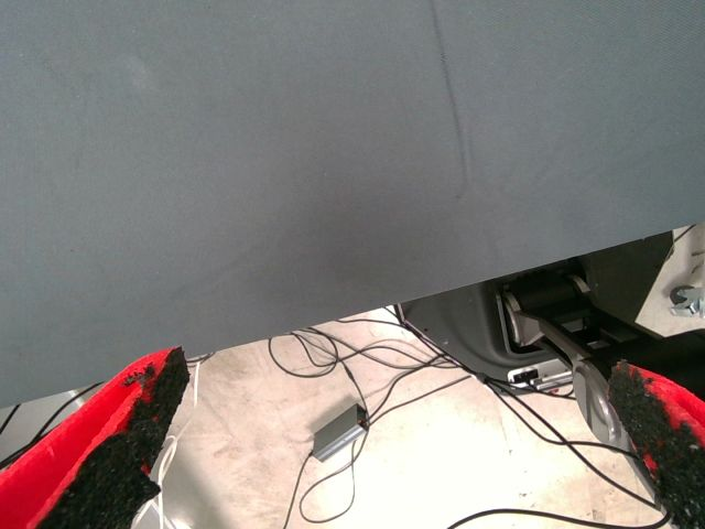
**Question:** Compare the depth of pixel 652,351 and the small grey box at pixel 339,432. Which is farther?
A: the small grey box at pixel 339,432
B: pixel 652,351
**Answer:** A

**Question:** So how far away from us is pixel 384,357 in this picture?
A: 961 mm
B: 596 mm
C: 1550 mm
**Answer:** C

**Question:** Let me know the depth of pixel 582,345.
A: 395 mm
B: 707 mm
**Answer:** B

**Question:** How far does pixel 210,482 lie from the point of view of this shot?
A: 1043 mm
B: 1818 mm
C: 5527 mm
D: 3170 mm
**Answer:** B

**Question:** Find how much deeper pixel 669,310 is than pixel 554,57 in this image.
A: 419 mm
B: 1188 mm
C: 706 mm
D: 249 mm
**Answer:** B

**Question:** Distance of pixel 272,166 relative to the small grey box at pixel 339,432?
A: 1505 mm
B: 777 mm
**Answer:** A

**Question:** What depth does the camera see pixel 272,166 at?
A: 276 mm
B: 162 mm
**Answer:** A

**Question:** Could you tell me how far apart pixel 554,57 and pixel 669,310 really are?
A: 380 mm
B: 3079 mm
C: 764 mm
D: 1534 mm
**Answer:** D

